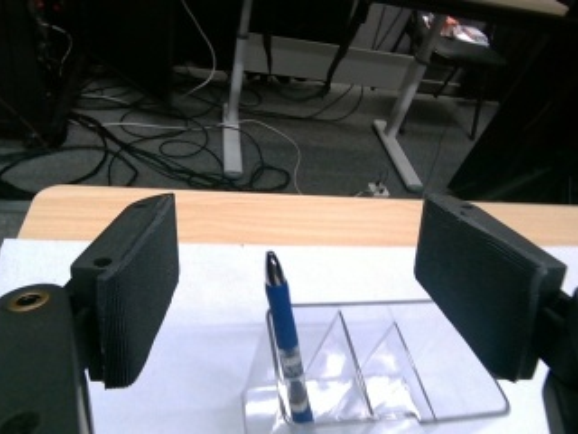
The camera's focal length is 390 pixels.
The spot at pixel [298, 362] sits 19.9 cm from the camera.
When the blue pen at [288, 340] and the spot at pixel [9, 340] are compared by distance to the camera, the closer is the spot at pixel [9, 340].
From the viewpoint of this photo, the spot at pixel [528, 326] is 7.5 cm away.
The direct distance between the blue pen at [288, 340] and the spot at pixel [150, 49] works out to 143.6 cm.
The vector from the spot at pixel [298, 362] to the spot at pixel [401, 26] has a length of 201.3 cm.
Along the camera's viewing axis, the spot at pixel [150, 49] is 137.3 cm out.
